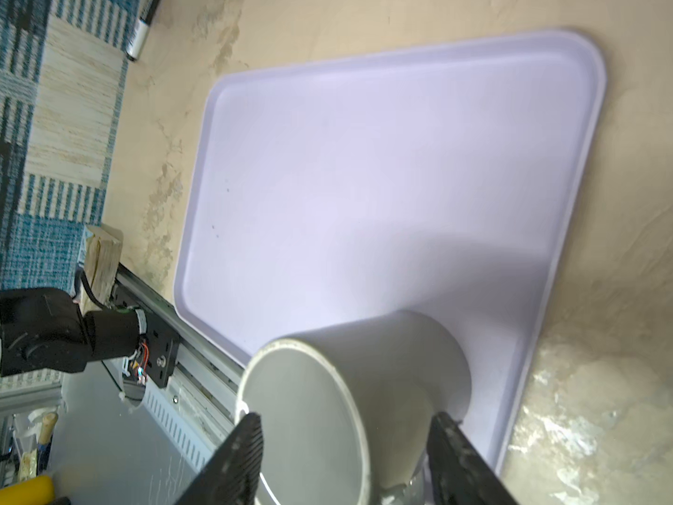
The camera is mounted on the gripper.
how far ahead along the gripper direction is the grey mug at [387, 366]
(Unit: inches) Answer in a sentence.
The along-axis distance from the fingertips to the grey mug at [387, 366] works out to 1.5 in.

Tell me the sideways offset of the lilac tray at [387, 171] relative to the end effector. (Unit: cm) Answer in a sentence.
The left-right offset of the lilac tray at [387, 171] with respect to the end effector is 3.4 cm right.

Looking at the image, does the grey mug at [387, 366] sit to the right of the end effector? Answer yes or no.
Yes.

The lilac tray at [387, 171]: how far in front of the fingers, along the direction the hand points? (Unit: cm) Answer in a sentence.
The axial distance from the jaws to the lilac tray at [387, 171] is 17.8 cm.

